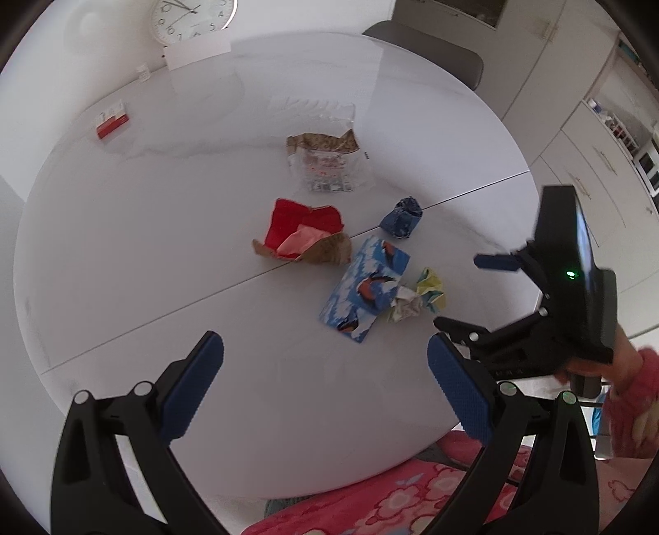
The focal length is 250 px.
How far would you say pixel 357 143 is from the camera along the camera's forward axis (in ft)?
0.97

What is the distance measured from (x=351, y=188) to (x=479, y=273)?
0.20 metres

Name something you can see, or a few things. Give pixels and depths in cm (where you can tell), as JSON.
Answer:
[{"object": "yellow paper wad", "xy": [431, 288], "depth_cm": 23.5}, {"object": "white paper wad", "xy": [406, 307], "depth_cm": 22.6}, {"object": "white round table", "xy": [164, 246], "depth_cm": 25.3}, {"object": "wall clock", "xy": [191, 18]}, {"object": "dark blue paper wad", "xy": [401, 217], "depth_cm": 26.1}, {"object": "blue bird-print carton", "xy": [366, 283], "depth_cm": 21.8}]

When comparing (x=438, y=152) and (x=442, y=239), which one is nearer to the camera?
(x=442, y=239)

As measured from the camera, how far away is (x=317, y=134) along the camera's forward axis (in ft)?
0.94

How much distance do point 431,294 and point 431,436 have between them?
15.1 cm

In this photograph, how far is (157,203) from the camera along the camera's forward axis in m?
0.27

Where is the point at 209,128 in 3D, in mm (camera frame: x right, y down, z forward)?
(-188, -227, 335)

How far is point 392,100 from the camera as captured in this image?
0.41m

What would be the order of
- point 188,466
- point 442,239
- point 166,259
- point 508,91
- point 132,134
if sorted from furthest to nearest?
point 508,91
point 132,134
point 442,239
point 166,259
point 188,466

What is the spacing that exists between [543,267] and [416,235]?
6.12 inches

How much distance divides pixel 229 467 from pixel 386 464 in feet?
0.50

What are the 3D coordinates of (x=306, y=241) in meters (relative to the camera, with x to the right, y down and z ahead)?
(-0.019, -0.026, 0.245)

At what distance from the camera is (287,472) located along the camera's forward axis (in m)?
0.18

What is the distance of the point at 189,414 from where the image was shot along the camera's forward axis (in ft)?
0.24

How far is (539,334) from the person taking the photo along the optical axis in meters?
0.12

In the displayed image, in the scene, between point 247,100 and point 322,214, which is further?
point 247,100

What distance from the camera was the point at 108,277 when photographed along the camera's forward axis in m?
0.23
